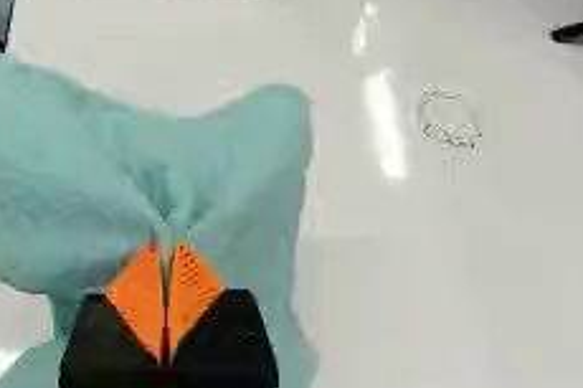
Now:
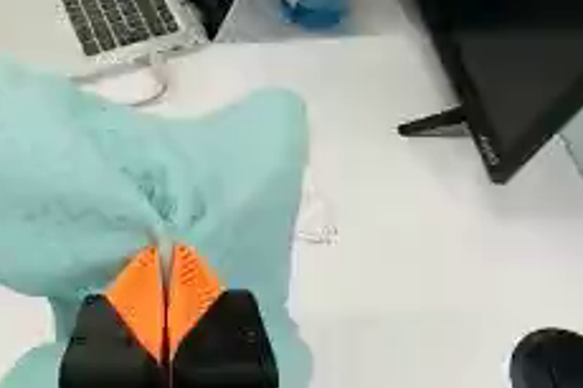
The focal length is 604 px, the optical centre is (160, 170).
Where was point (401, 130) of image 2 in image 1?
[556, 36]
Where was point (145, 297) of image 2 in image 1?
moved
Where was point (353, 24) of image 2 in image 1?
out of view
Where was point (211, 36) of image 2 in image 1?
out of view
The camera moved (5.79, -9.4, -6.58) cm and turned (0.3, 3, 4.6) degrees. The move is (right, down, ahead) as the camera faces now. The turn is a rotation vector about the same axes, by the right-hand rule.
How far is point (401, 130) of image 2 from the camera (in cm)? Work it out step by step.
In image 1: (556, 36)
Lens distortion: small
With the camera's turn undone = (556, 36) rotated by (-0.3, -3, -4.6) degrees = (500, 14)
Parallax in y = 14 - 130 = -116 px
Pixels from centre = 14 - 170 = -156 px
Depth = (focal length * move down - pixels from centre * move ahead) / parallax = (604 * (-9.4) - (-156) * (-6.58)) / (-116) = (-5677.6 - 1026.48) / (-116) = -6704.08 / (-116) = 57.8 cm
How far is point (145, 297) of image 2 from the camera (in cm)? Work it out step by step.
In image 1: it moved, so can't triangulate
Estimated depth ~ 15.8 cm
